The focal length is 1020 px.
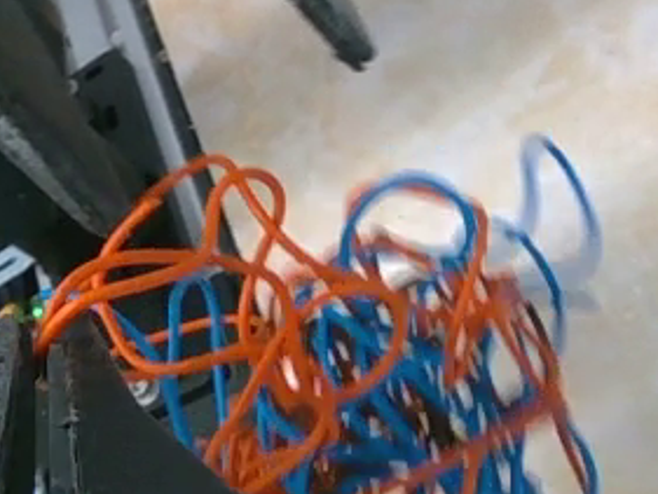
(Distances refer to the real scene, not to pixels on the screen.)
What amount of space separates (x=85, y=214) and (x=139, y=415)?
73 millimetres

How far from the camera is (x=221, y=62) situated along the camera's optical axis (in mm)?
486

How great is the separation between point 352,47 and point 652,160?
24.1 cm

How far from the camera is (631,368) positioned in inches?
13.95

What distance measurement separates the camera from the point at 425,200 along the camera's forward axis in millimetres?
409

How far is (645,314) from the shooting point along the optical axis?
1.178 feet

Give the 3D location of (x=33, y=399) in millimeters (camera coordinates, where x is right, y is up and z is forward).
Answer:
(-34, -18, 112)

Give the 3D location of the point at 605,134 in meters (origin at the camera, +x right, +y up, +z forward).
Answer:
(0.094, 0.040, 0.389)

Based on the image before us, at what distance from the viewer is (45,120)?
0.166 m

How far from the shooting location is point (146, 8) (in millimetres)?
532

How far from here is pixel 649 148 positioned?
381 mm

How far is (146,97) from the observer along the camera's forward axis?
1.631 ft

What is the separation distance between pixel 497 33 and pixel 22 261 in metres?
0.239

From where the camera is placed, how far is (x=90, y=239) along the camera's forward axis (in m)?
0.426

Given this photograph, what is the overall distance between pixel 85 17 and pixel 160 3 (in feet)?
0.167

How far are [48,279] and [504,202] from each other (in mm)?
211

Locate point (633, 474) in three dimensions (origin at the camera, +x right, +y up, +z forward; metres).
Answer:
(0.088, -0.068, 0.341)
